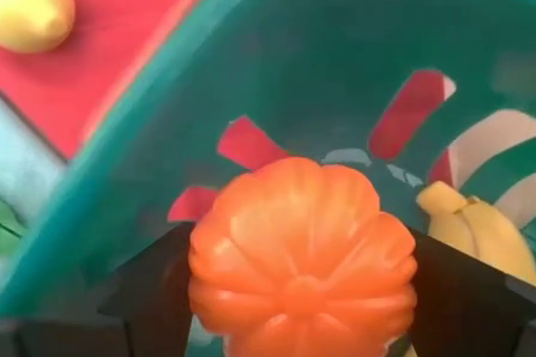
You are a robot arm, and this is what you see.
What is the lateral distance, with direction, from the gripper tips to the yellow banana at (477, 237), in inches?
right 2.5 in
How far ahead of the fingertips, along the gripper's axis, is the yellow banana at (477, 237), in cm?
1.8 cm
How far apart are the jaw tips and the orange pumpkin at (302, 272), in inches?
1.0 in
